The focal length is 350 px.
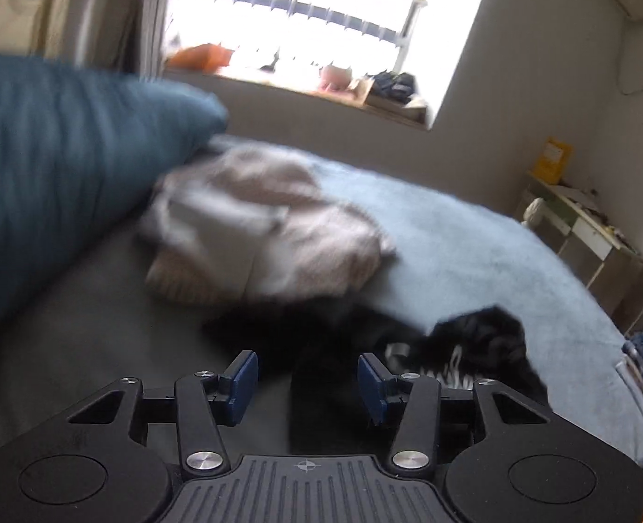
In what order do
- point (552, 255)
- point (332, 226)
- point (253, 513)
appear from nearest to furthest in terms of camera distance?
point (253, 513) → point (332, 226) → point (552, 255)

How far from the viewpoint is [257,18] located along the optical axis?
181.7cm

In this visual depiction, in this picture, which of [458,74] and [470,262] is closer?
[470,262]

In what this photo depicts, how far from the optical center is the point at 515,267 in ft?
2.630

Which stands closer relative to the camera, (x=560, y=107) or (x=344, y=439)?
(x=344, y=439)

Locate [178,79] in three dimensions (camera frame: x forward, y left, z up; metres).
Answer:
(1.392, 0.660, 0.863)

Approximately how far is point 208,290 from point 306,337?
0.135 meters

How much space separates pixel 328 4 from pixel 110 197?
211.2cm

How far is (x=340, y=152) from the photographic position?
169.3cm

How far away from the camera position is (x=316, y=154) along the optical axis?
167.8cm

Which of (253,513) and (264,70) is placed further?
(264,70)

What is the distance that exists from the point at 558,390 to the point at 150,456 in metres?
0.614

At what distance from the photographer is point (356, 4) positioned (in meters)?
1.844

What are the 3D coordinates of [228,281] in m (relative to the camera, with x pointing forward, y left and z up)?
(0.425, 0.115, -0.025)

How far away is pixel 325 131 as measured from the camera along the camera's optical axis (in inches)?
64.19

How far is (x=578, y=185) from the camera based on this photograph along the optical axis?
5.793 feet

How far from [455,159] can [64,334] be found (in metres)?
1.884

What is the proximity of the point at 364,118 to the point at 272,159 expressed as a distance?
1.065 metres

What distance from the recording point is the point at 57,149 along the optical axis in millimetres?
346

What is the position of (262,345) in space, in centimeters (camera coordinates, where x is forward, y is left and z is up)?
(39.7, 6.9, -9.8)

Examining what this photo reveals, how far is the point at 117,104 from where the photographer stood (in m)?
0.517

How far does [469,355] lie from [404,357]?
0.088m

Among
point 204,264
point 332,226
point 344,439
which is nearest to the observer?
point 344,439
